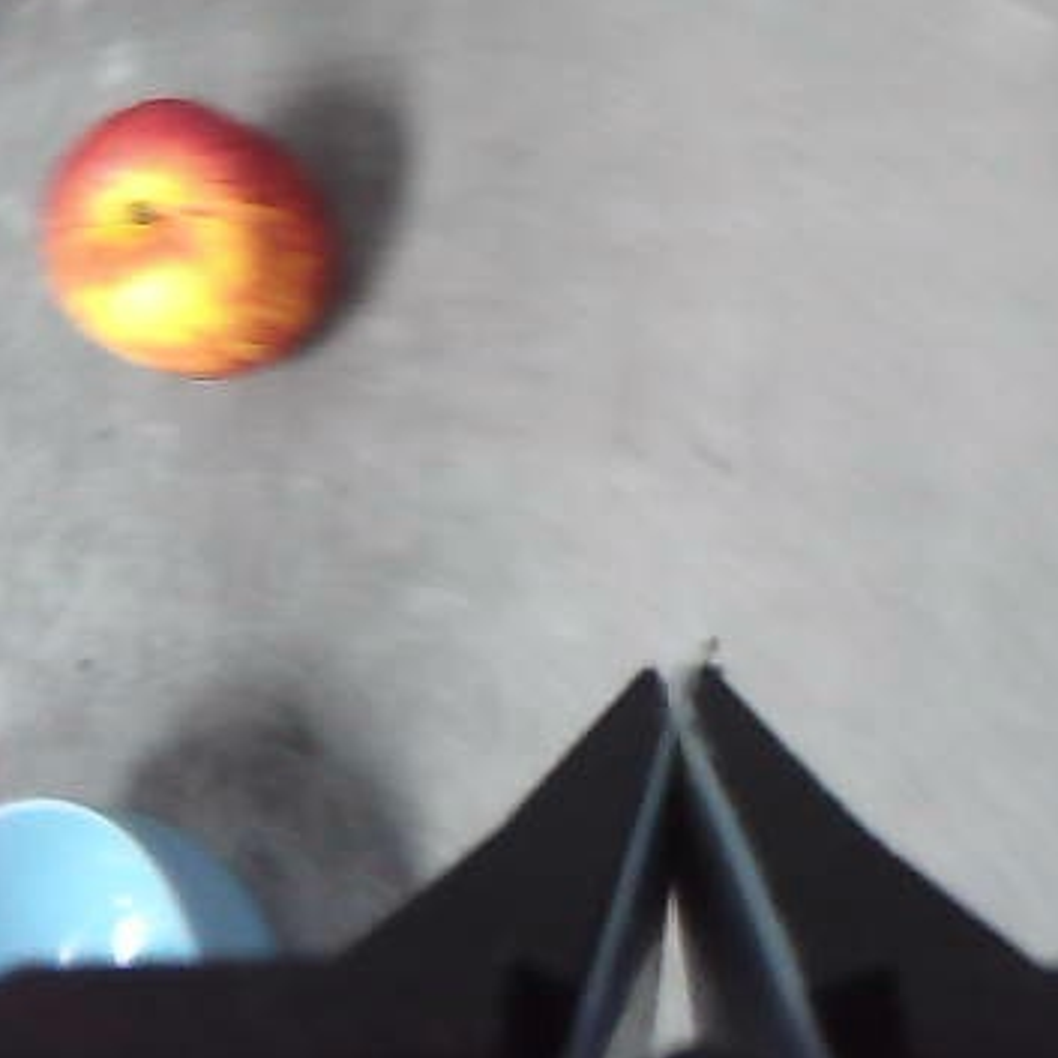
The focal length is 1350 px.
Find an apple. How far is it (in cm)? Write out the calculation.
Location: (190, 247)
Endpoints: (54, 176), (322, 310)
Size in the image = sqrt((322 - 54)**2 + (310 - 176)**2) = 300 px
Real size ~ 7.9 cm
Depth = focal length * real size / size in the image = 1350 * 7.9 / 300 = 35.5 cm
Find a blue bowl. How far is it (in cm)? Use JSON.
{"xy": [43, 879], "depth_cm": 36.9}
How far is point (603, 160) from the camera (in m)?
0.368
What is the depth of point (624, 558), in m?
0.344
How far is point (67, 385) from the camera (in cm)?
44.6
